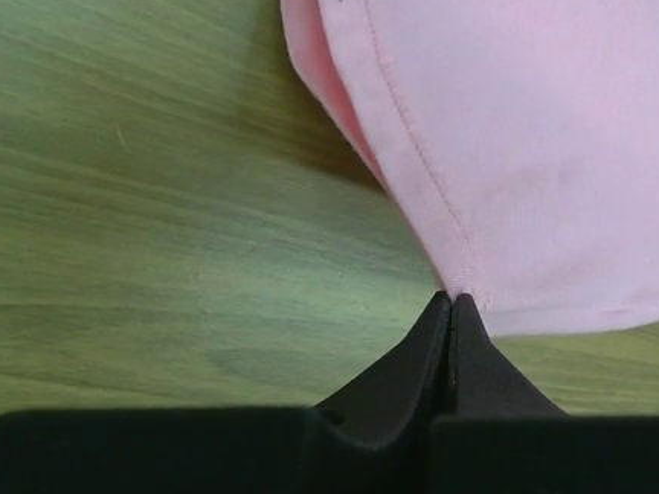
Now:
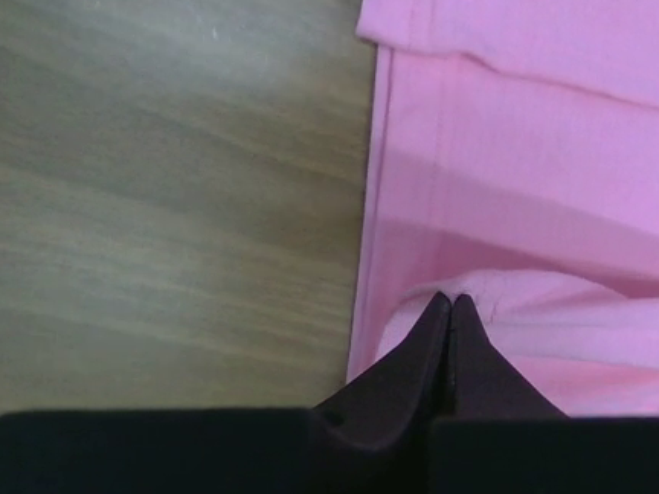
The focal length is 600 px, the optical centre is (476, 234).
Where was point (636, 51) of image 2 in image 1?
out of view
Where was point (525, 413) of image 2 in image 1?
on the gripper
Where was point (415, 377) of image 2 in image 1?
on the gripper
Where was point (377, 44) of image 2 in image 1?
out of view
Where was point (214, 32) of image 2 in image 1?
out of view
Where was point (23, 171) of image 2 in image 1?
out of view
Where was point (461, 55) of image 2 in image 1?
out of view
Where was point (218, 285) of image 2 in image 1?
out of view
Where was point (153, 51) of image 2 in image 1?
out of view
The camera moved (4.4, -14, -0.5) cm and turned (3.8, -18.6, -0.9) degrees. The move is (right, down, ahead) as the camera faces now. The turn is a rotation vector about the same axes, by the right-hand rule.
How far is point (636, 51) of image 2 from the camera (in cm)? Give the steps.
Same point in image 1: out of view, so can't triangulate
Depth by eye ~ 21.3 cm
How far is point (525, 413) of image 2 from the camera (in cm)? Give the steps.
Same point in image 1: it moves with the camera, so can't triangulate
Depth by eye ~ 7.8 cm
